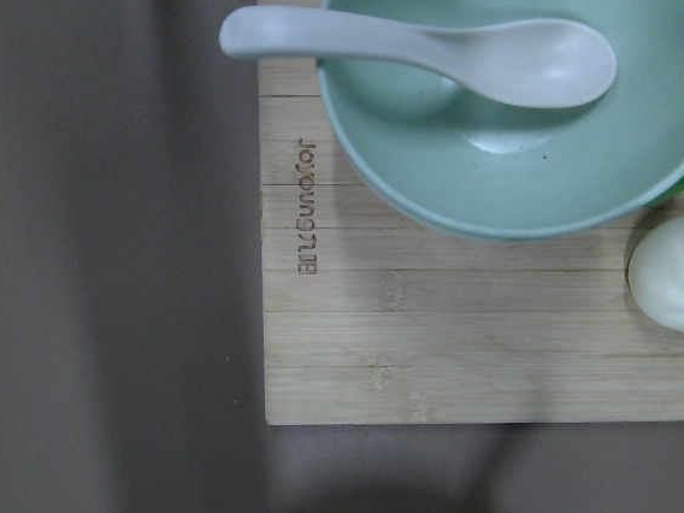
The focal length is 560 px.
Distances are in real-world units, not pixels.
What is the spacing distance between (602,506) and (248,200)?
273mm

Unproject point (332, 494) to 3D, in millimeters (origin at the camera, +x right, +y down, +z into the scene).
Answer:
(-5, 139, 329)

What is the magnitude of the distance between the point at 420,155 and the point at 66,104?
0.658 ft

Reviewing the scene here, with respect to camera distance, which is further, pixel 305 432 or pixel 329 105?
pixel 305 432

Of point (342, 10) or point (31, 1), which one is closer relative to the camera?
point (342, 10)

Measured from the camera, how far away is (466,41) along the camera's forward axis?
206 millimetres

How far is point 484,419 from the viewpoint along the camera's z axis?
0.307 meters

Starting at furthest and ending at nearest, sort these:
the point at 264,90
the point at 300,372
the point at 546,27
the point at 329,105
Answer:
1. the point at 300,372
2. the point at 264,90
3. the point at 546,27
4. the point at 329,105

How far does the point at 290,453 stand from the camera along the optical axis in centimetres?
32.6

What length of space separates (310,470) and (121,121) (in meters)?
0.223

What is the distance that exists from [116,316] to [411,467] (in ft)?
0.623

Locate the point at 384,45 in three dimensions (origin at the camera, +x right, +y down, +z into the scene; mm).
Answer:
(15, -73, 191)

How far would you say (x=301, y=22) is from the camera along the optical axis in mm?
183

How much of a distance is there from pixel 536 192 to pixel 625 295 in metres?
0.125

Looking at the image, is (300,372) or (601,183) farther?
(300,372)

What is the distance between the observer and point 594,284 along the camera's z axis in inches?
11.68

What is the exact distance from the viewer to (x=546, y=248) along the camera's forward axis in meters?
0.294

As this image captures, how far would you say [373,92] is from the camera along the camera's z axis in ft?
0.715

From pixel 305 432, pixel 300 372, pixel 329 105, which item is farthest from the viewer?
pixel 305 432

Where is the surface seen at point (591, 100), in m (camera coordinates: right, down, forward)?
(0.097, -0.061, 0.215)

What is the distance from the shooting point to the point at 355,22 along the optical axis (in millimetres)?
188

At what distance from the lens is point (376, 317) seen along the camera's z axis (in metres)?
0.299

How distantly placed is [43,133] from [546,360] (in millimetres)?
299
